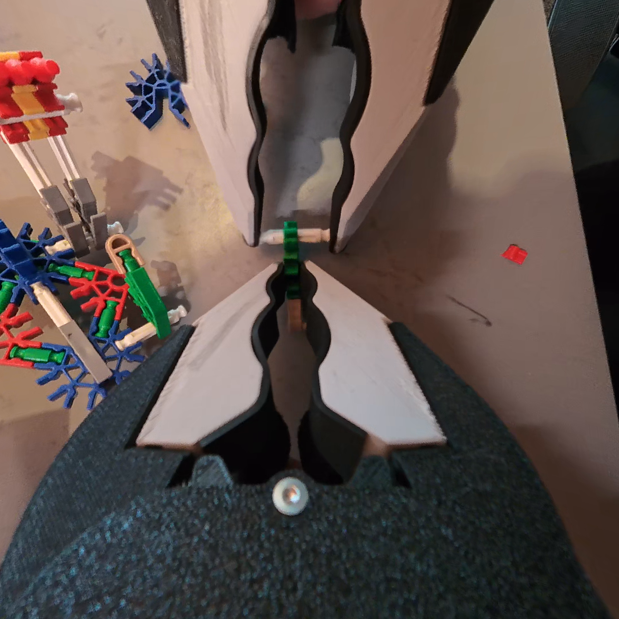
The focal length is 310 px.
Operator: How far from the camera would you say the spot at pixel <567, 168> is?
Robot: 5.8 in or so.
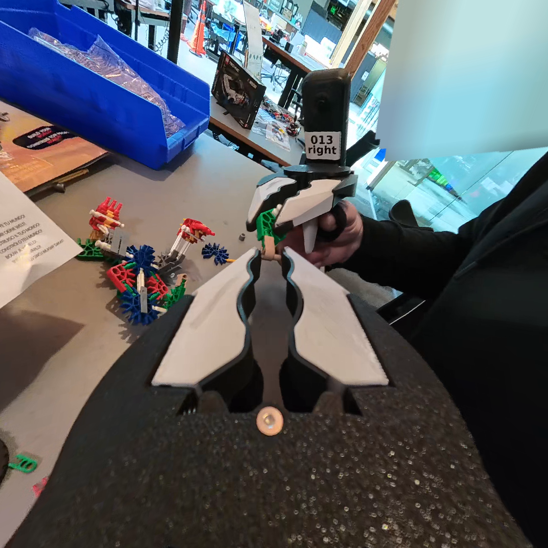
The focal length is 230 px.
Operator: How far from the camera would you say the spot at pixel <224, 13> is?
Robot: 165.5 in or so.
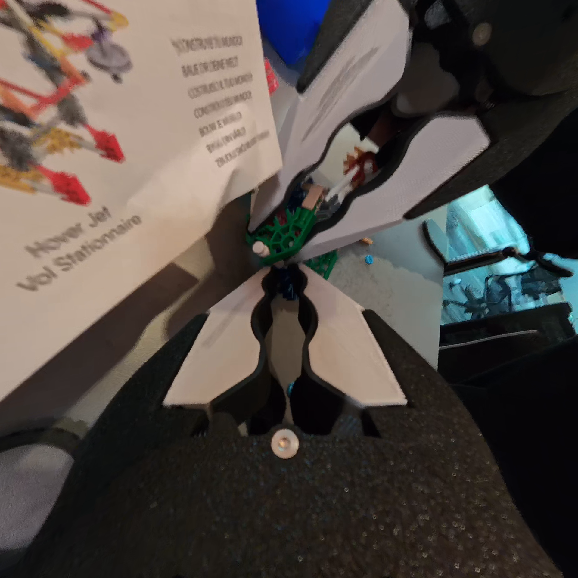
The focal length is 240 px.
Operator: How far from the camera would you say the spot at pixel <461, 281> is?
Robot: 117.1 in or so.
